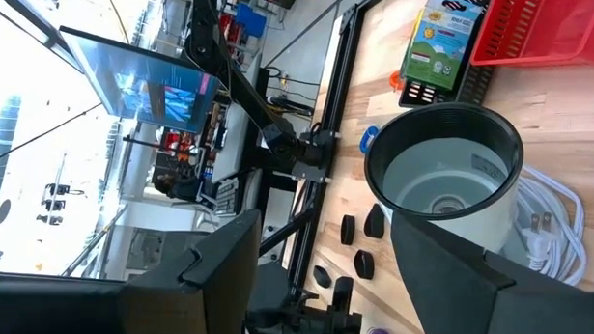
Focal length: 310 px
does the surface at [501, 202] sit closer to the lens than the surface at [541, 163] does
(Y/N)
Y
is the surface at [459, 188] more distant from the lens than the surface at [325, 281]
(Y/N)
N
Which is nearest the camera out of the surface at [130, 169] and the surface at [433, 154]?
surface at [433, 154]
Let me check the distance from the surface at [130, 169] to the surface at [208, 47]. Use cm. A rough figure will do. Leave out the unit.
415
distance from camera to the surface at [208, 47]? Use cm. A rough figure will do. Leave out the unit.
54
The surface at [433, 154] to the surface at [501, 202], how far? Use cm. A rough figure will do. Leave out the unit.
11
